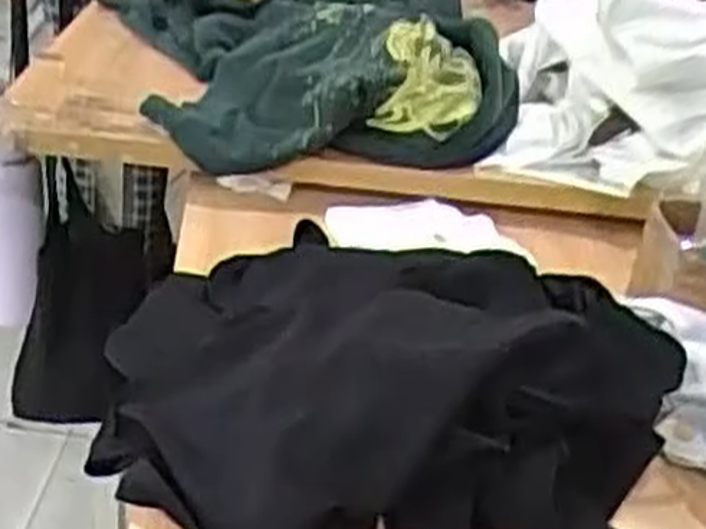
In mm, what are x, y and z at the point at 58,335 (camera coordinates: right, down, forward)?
(-340, 82, 1294)

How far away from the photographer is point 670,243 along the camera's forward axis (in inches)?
37.77

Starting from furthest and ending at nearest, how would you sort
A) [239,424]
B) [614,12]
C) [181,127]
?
1. [614,12]
2. [181,127]
3. [239,424]

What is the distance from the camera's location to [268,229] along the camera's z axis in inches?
40.72

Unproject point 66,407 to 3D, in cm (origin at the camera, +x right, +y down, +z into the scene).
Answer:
(-34.1, 17.1, 134.1)

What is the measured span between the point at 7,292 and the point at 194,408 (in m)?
0.622

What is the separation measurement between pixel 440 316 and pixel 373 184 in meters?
0.320

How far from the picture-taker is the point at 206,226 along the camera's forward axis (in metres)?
1.046

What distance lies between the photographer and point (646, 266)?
39.08 inches

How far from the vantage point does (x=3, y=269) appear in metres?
1.275

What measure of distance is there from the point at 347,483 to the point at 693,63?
0.692 meters

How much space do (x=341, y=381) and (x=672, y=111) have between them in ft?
1.929

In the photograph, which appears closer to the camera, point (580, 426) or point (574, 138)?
point (580, 426)

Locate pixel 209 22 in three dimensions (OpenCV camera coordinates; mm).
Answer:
(-166, -280, 1299)

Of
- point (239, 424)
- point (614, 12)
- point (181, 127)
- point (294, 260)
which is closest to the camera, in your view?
point (239, 424)

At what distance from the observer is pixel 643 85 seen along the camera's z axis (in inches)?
45.69

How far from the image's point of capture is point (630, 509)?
0.770 metres

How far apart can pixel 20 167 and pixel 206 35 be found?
0.267 metres

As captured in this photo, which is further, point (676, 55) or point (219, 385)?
point (676, 55)

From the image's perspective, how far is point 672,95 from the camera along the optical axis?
115.0cm

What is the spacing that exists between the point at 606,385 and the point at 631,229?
18.18 inches

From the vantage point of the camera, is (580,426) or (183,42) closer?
(580,426)

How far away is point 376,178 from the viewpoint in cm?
108.7
